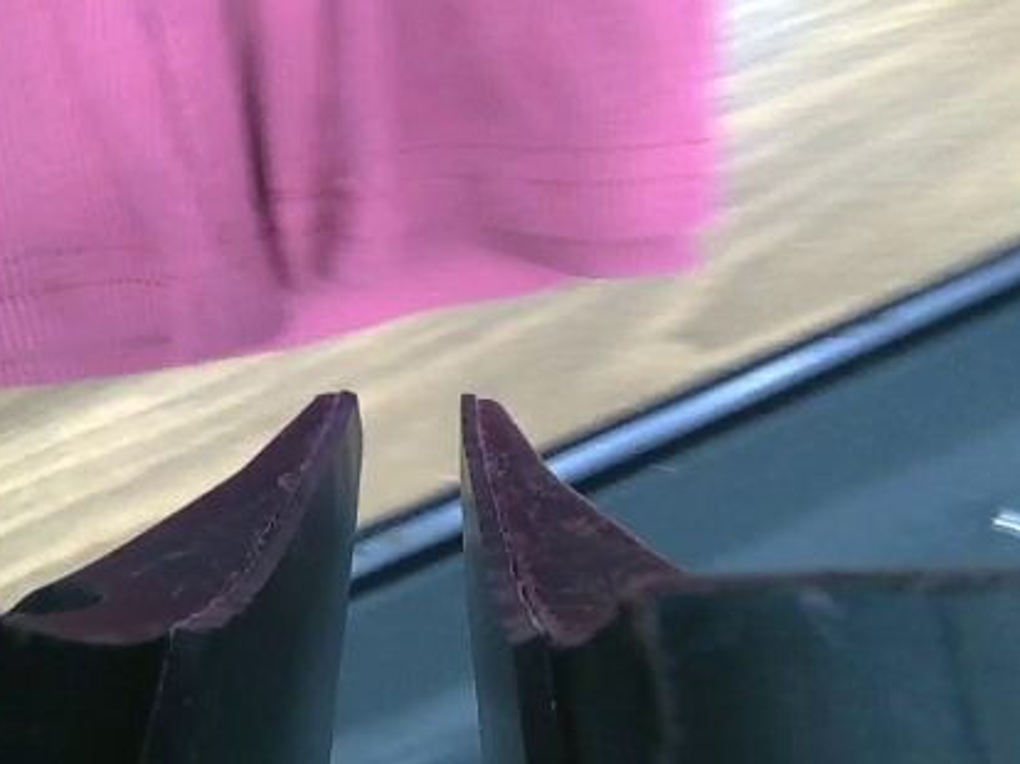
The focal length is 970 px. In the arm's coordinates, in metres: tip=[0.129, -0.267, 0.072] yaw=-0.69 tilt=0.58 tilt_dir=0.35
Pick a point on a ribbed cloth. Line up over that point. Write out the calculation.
Ribbed cloth: pixel (102, 38)
Going straight down, the gripper lands at: (327, 284)
Error right in the picture ≈ -0.039 m
Error up in the picture ≈ 0.052 m
Picture right, in the arm's axes = (cos(yaw), sin(yaw)) = (cos(-0.69), sin(-0.69)) = (0.771, -0.637)
Picture up, in the arm's axes = (-sin(yaw), cos(yaw)) = (0.637, 0.771)
Move = error right * picture right + error up * picture up = -0.039 * (0.771, -0.637) + 0.052 * (0.637, 0.771) = (0.003, 0.065) m
Goal = tip + move = (0.129, -0.267) + (0.003, 0.065) = (0.132, -0.202) m
Length of the move = sqrt(0.003^2 + 0.065^2) = 0.065 m
Lined up already (within 0.02 m)? 0.065 >= 0.02, so no
